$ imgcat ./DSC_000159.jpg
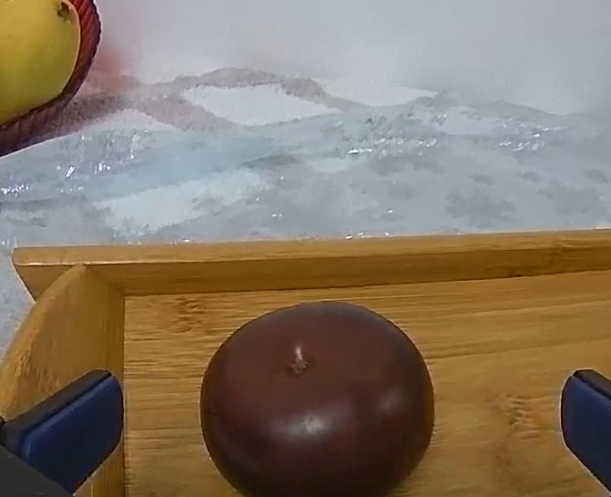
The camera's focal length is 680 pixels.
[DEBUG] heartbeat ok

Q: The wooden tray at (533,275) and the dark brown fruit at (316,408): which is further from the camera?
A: the wooden tray
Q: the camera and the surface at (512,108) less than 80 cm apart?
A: yes
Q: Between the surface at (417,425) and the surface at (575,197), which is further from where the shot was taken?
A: the surface at (575,197)
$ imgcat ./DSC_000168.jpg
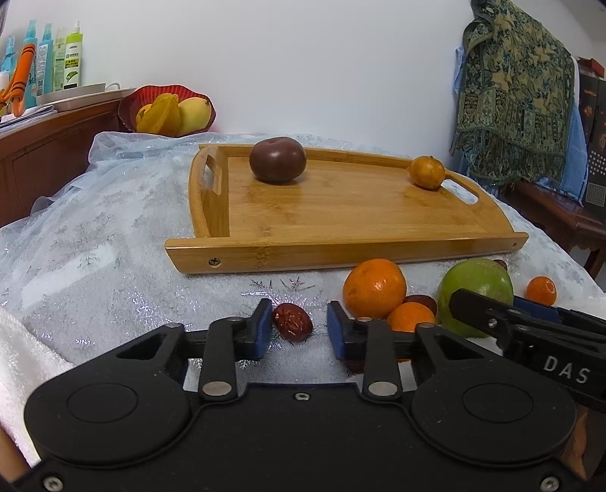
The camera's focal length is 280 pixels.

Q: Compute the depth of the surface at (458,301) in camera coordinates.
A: around 14.7 cm
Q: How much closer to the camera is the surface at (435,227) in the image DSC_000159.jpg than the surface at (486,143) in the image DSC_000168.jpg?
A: 28.2 cm
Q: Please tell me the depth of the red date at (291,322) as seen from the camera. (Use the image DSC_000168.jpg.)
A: around 14.9 cm
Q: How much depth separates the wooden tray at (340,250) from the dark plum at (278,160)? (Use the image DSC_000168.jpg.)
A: around 9.7 cm
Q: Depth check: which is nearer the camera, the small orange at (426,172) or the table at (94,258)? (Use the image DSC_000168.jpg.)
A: the table
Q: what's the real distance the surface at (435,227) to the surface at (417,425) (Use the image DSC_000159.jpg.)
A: around 17.9 cm
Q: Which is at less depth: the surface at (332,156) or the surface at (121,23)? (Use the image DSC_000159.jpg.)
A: the surface at (332,156)
